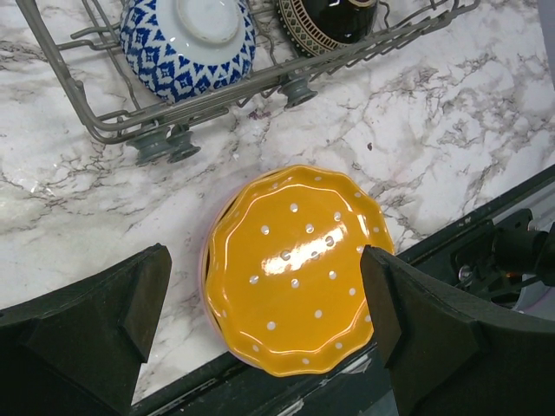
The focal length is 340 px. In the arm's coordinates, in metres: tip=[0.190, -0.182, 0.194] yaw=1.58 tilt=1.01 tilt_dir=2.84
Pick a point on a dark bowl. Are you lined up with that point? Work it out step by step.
Dark bowl: pixel (321, 26)
Spot straight below the gripper: (185, 244)
Error right in the image ≈ 0.112 m
Error up in the image ≈ 0.207 m
Image right, in the arm's axes = (cos(yaw), sin(yaw)) = (cos(1.58), sin(1.58)) = (-0.009, 1.000)
Image up, in the arm's axes = (-sin(yaw), cos(yaw)) = (-1.000, -0.009)
Move = error right × image right + error up × image up = 0.112 × (-0.009, 1.000) + 0.207 × (-1.000, -0.009) = (-0.208, 0.110) m
Target = tip + move = (0.190, -0.182) + (-0.208, 0.110) = (-0.018, -0.072) m
Distance to move = √((-0.208)² + 0.110²) = 0.235 m
Lined up (within 0.02 m)? 0.235 ≥ 0.02, so no
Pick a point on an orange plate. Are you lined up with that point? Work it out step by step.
Orange plate: pixel (284, 292)
Spot straight below the gripper: (185, 244)
Error right in the image ≈ 0.088 m
Error up in the image ≈ -0.046 m
Image right, in the arm's axes = (cos(yaw), sin(yaw)) = (cos(1.58), sin(1.58)) = (-0.009, 1.000)
Image up, in the arm's axes = (-sin(yaw), cos(yaw)) = (-1.000, -0.009)
Move = error right × image right + error up × image up = 0.088 × (-0.009, 1.000) + (-0.046) × (-1.000, -0.009) = (0.045, 0.088) m
Target = tip + move = (0.190, -0.182) + (0.045, 0.088) = (0.235, -0.094) m
Distance to move = √(0.045² + 0.088²) = 0.099 m
Lined up (within 0.02 m)? 0.099 ≥ 0.02, so no
